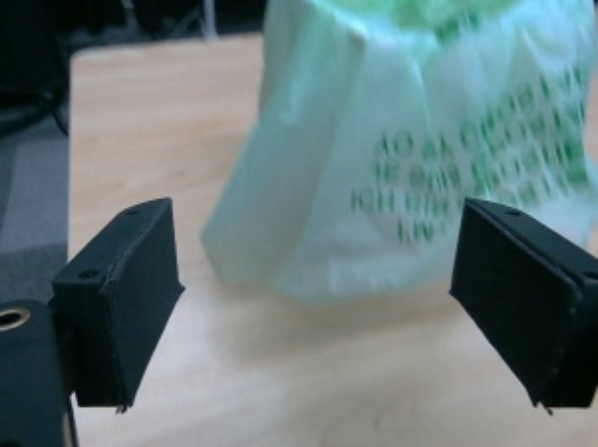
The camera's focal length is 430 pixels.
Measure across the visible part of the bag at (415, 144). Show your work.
True size: about 14.4 cm
Opposite edges: (247, 144), (581, 144)
Size in the image = 581 - 247 = 334 px
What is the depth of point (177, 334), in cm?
24.9
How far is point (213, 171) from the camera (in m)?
0.351
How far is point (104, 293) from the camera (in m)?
0.069
